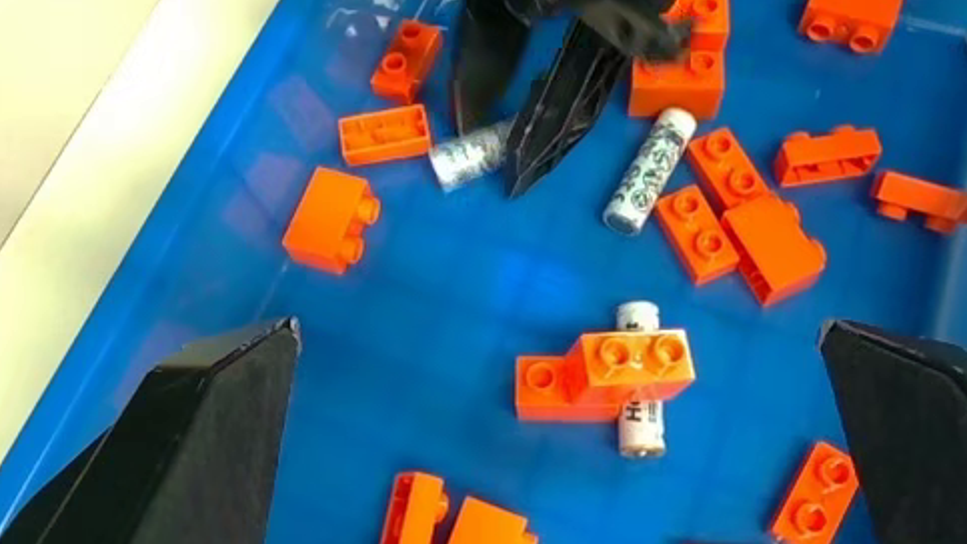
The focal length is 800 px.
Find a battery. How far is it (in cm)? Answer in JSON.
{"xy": [629, 209], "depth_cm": 25.4}
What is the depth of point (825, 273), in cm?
25.2
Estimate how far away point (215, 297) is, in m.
0.238
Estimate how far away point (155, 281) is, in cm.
21.1
